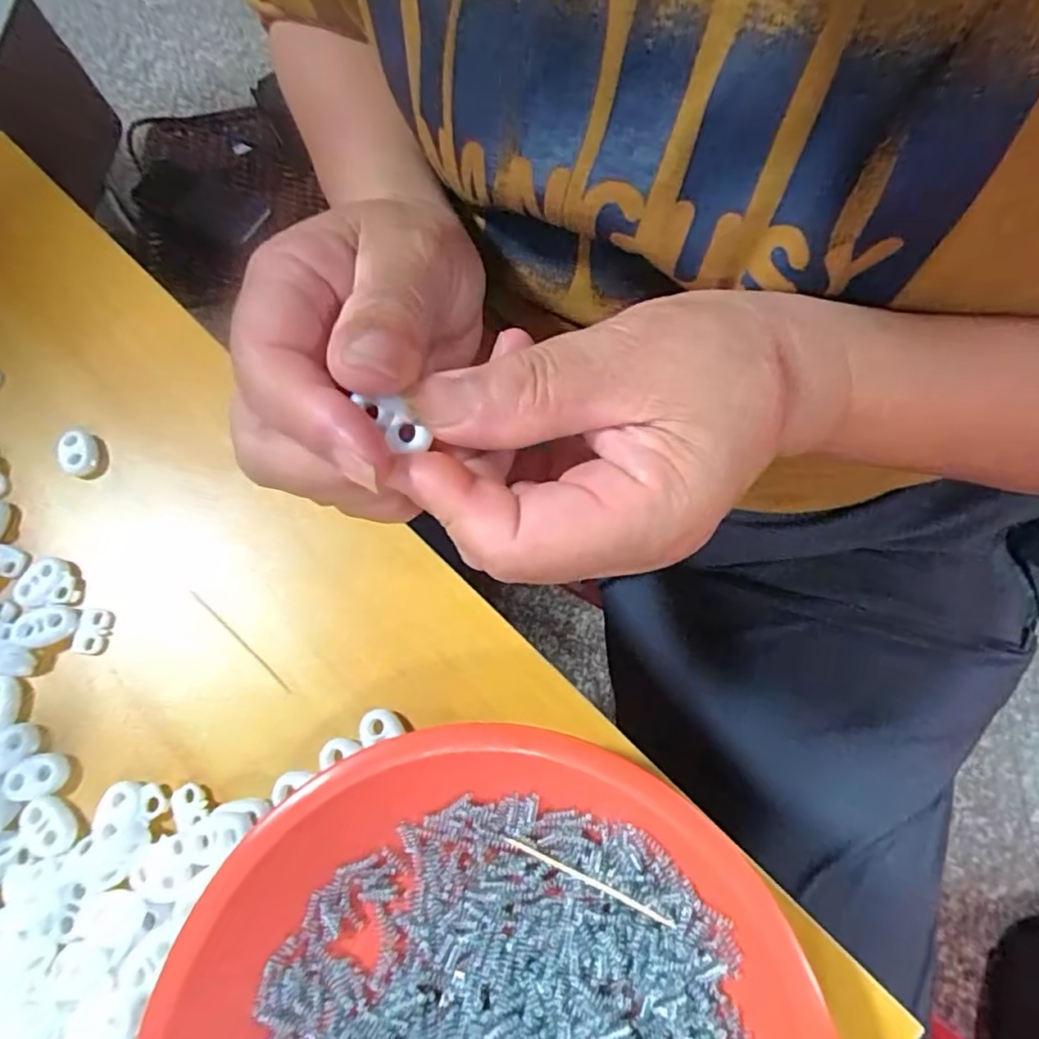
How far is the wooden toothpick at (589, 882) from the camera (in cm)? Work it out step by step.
Edges: (504, 837), (677, 927)
Real size ≈ 6.3 cm
Apparent size = √((677 - 504)² + (927 - 837)²) = 195 px
Focal length ≈ 580 px
Distance from the camera = focal length × real size / apparent size = 580 × 6.3 / 195 = 18.7 cm
